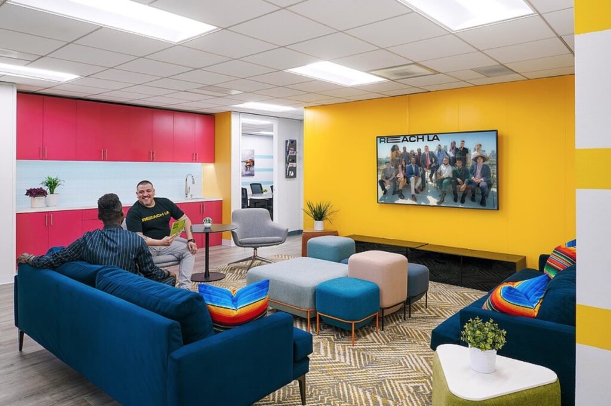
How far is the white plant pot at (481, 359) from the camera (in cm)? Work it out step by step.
Endpoints: (469, 356), (496, 356)
True size: about 13.6 cm
Size in the image = 496 - 469 = 27 px
Focal length: about 430 px
Depth = focal length * true size / size in the image = 430 * 13.6 / 27 = 216.6 cm
